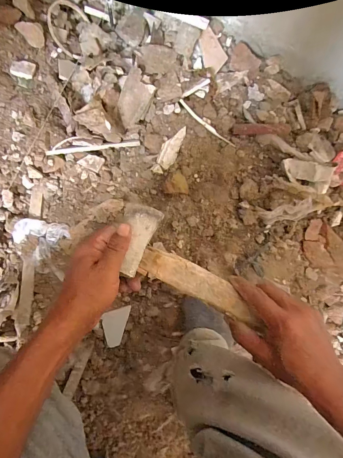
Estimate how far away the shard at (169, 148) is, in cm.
53.8
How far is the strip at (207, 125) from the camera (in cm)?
56.0
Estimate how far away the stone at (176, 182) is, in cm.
54.2
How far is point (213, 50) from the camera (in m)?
0.57
